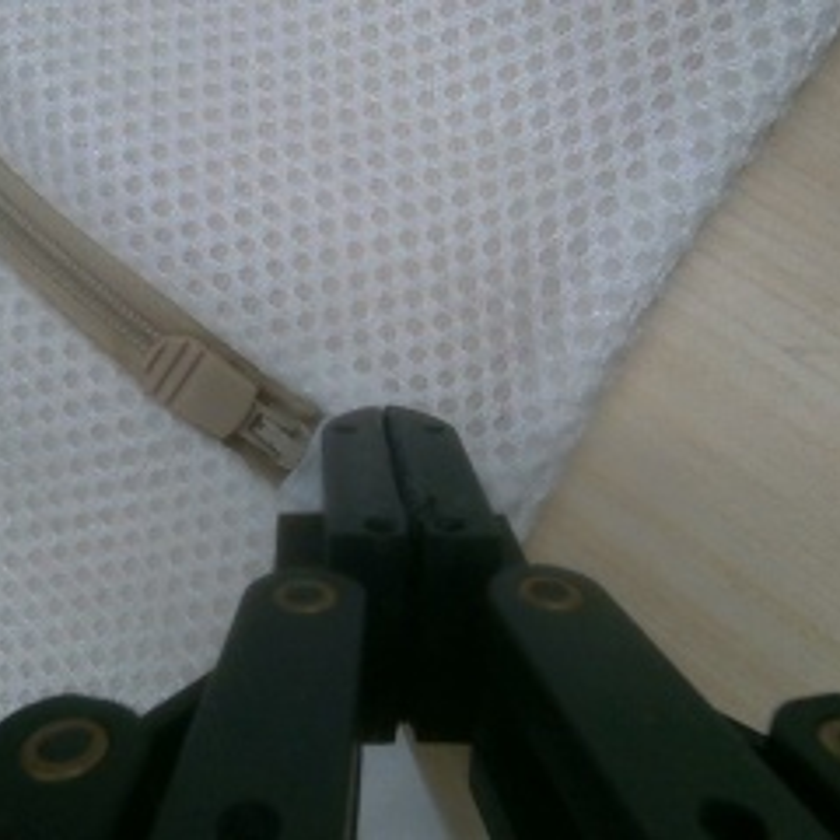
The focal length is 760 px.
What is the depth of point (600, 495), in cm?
10.6
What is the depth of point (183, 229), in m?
0.115
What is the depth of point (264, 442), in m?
0.110
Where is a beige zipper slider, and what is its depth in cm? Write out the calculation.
Pixel: (194, 379)
Endpoints: (152, 353), (298, 457)
Apparent size = √((298 − 152)² + (457 − 353)²) = 179 px
Actual size ≈ 2.7 cm
Depth = focal length × actual size / apparent size = 760 × 2.7 / 179 = 11.5 cm
